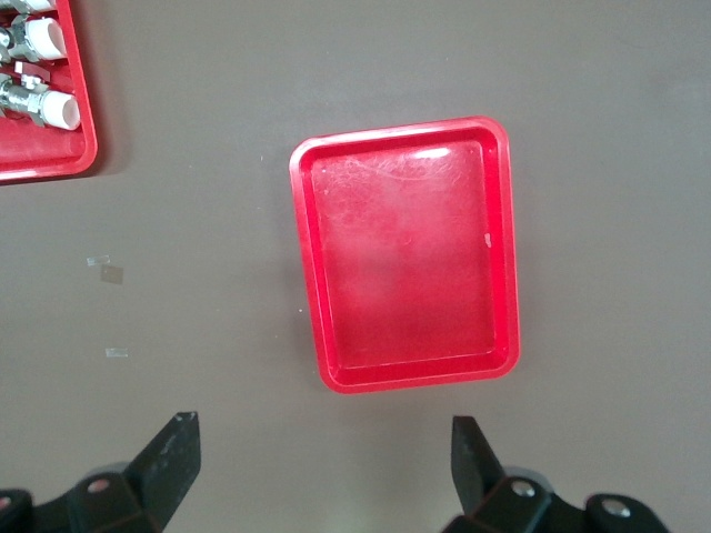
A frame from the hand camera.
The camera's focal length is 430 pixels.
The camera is 22.0 inches above the table.
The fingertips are 16.1 inches off the table.
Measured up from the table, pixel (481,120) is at 1.2 inches.
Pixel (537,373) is 0.0 inches above the table.
